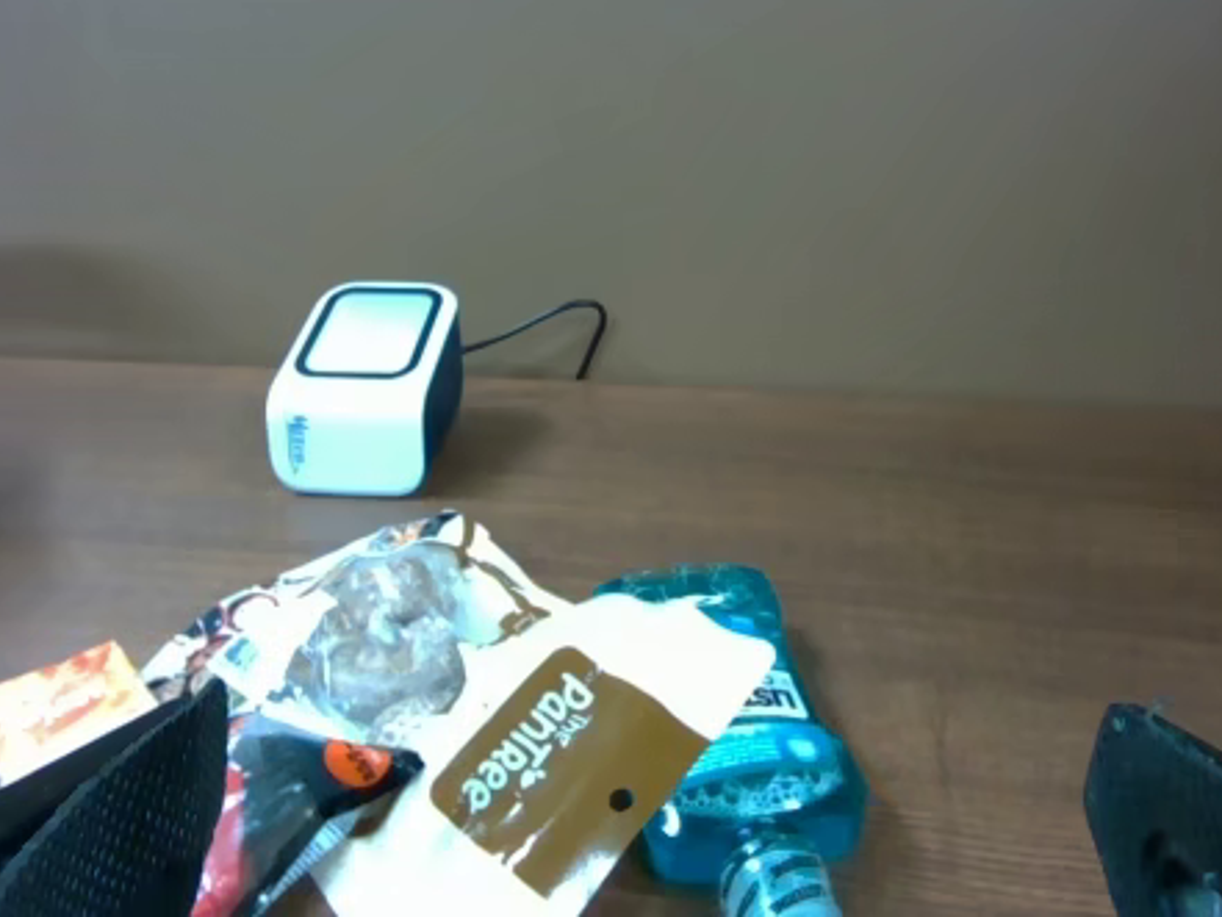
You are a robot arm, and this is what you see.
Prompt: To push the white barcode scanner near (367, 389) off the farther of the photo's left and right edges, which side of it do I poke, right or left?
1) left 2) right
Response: 1) left

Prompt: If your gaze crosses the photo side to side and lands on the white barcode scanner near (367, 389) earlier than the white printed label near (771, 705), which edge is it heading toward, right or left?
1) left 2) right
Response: 2) right

